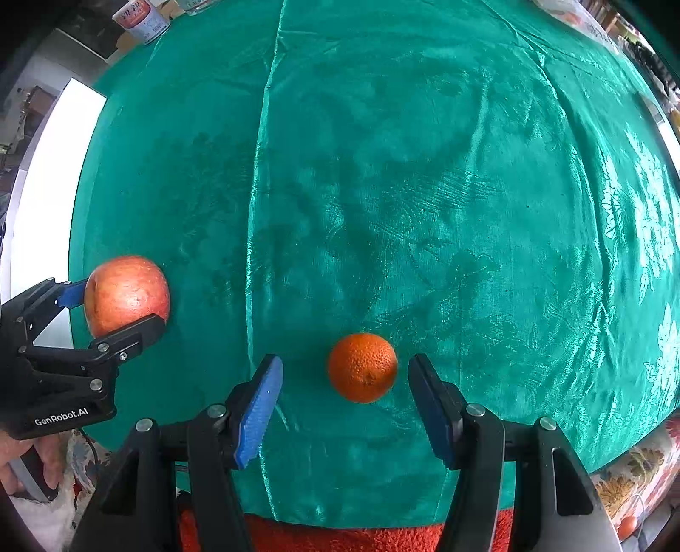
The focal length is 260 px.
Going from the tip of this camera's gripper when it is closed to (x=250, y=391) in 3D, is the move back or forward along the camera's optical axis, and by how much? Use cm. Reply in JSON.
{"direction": "back", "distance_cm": 4.4}

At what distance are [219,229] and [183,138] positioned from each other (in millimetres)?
105

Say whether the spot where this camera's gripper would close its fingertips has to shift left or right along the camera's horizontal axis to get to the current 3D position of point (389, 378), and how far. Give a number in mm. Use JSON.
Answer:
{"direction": "right", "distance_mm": 19}

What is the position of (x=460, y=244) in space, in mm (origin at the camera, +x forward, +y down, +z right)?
(132, -26, 64)

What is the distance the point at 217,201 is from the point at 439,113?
0.518 ft

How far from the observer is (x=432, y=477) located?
13.2cm

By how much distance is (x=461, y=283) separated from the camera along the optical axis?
0.131m

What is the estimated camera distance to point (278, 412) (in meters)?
0.147

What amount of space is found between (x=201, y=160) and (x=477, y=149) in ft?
0.629

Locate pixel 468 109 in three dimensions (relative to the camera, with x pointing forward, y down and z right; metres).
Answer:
(0.129, -0.123, 0.083)

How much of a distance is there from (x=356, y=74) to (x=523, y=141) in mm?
126

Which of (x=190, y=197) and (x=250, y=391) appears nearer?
(x=250, y=391)

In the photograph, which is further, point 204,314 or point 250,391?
point 204,314

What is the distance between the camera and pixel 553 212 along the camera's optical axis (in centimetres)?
12.1

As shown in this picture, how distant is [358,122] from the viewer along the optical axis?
0.140m

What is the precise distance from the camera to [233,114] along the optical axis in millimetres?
154

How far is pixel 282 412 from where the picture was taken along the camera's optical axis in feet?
0.480

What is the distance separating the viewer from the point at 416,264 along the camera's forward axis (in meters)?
0.135

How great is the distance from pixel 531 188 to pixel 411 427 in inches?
6.48

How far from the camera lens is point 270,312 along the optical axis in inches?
5.79

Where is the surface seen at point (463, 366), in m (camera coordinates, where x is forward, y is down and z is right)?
(0.131, 0.041, 0.066)

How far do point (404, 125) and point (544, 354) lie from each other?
166mm

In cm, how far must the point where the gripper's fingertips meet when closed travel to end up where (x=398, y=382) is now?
3.3

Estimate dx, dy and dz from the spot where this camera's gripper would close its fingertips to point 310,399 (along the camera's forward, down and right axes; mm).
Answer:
(14, 26, -21)
